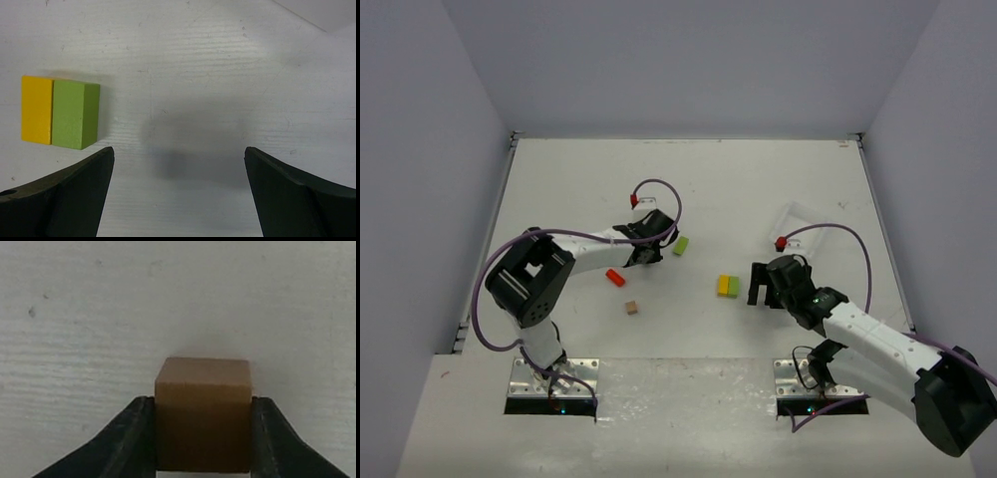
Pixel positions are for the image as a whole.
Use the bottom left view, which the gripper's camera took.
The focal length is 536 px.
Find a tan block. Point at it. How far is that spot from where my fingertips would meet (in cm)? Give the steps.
Where the fingertips would meet: at (198, 436), depth: about 14.8 cm
Tan block: at (203, 406), depth: about 13.8 cm
Ahead = object depth - fingertip depth = 13.8 - 14.8 = -1.0 cm
Right of the fingertips: about 0.2 cm
Down from the fingertips: about -0.9 cm
Straight-line distance = sqrt(ahead^2 + right^2 + down^2) = sqrt((-1.0)^2 + 0.2^2 + (-0.9)^2) = 1.4 cm
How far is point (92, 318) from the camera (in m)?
0.157
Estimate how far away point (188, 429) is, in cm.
13.9
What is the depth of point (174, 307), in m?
0.156
